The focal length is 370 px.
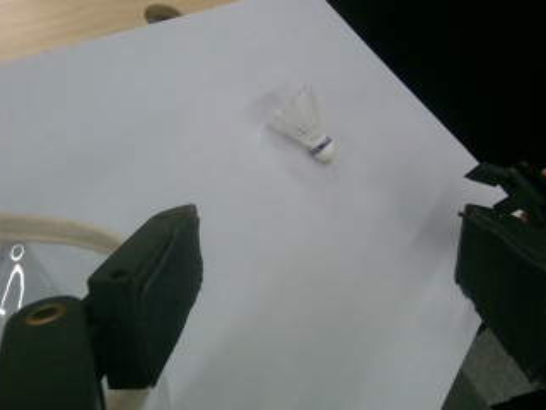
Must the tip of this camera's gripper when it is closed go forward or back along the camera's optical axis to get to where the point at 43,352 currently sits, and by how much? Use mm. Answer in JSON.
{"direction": "back", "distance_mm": 57}

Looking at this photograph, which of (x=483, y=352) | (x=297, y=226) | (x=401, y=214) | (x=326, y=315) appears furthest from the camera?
(x=483, y=352)

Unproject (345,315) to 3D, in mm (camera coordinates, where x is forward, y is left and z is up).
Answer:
(353, -70, -106)

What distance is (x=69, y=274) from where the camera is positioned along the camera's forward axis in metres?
0.282

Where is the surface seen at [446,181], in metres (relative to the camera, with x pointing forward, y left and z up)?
(0.493, -0.237, 0.031)

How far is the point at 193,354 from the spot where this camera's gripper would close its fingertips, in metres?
0.222

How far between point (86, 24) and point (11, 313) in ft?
0.954

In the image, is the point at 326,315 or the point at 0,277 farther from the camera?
the point at 326,315

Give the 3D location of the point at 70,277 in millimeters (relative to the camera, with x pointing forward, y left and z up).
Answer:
(282, 150, -54)

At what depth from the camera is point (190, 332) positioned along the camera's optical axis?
0.297 m

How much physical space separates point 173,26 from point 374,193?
300 mm

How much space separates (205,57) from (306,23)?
182 mm

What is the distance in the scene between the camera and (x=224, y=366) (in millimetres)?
295

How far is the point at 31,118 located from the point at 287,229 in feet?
0.796

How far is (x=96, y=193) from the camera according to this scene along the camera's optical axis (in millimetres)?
314

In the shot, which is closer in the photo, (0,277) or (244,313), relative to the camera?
(0,277)

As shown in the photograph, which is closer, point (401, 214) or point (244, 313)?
point (244, 313)

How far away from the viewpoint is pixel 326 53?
20.10 inches

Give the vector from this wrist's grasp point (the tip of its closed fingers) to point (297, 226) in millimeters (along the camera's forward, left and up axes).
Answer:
(262, -10, -14)

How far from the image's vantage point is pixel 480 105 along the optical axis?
675 mm

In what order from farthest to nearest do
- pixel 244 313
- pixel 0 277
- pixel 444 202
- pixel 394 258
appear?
pixel 444 202 > pixel 394 258 > pixel 244 313 > pixel 0 277

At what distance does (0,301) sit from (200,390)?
0.151 metres

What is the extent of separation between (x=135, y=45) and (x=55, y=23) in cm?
7.6

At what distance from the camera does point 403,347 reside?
362 millimetres

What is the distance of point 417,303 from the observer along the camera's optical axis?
1.283 feet

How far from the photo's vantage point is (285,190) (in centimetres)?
38.8

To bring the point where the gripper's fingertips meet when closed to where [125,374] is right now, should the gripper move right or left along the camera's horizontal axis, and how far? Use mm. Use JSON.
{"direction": "left", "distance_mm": 43}
